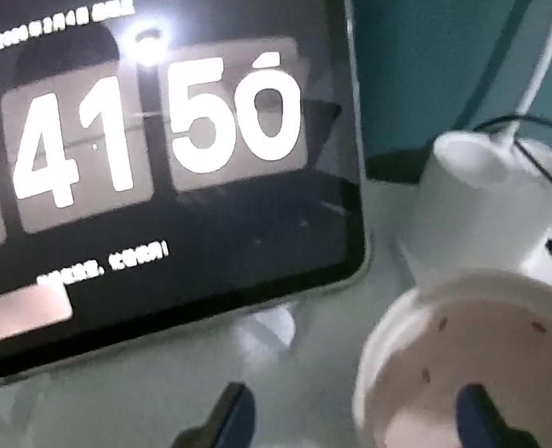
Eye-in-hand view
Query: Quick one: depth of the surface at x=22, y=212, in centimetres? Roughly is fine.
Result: Depth: 15 centimetres.
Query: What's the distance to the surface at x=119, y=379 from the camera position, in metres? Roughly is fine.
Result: Looks like 0.18 metres.
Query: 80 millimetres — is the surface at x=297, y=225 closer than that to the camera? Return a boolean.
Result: false
